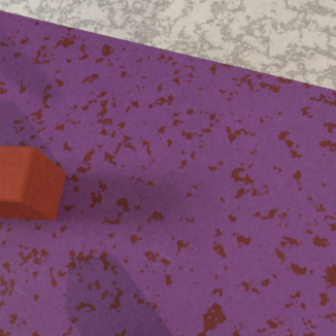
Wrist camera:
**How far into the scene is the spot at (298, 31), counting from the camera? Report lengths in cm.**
124 centimetres, roughly.

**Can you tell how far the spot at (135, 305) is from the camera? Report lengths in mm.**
Roughly 266 millimetres.

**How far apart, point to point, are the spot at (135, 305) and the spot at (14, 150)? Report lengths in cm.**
Estimated: 13 centimetres.

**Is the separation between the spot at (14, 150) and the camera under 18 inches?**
Yes.

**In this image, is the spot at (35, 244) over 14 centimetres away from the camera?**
Yes.

